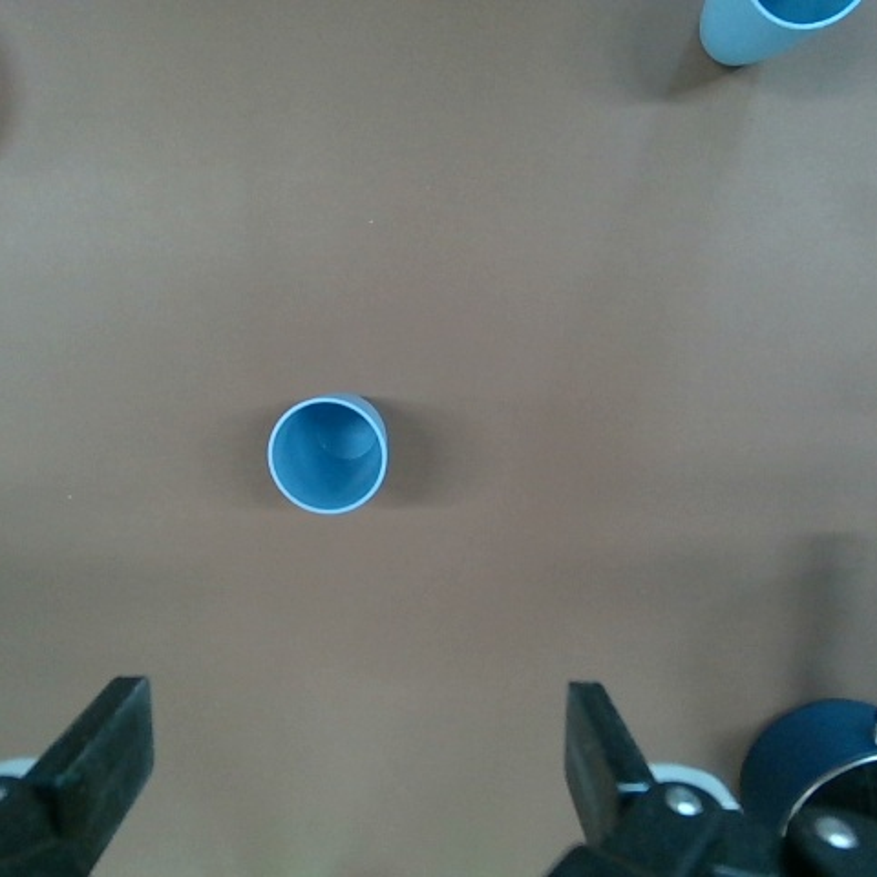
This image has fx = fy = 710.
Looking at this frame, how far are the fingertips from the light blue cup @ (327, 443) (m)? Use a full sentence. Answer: The distance from the fingertips to the light blue cup @ (327, 443) is 0.416 m.
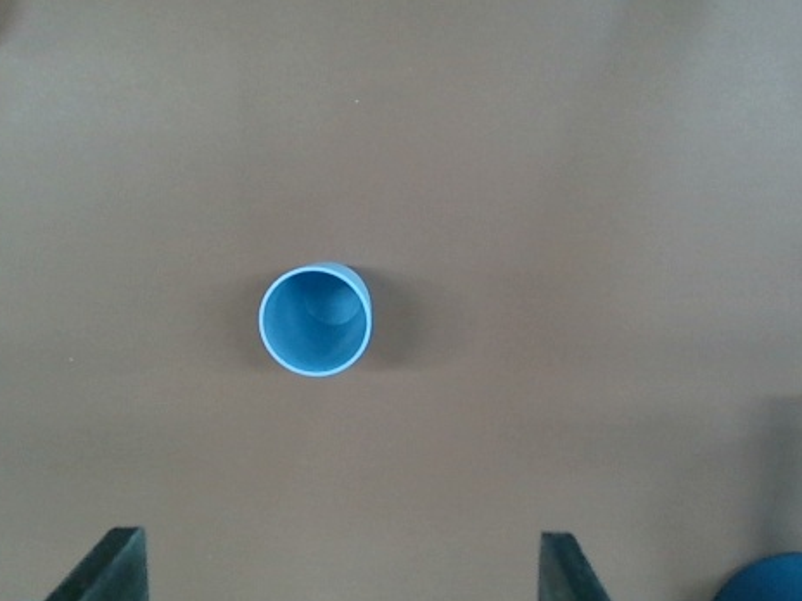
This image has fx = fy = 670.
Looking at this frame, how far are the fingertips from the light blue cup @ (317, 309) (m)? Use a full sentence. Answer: The distance from the fingertips to the light blue cup @ (317, 309) is 0.416 m.
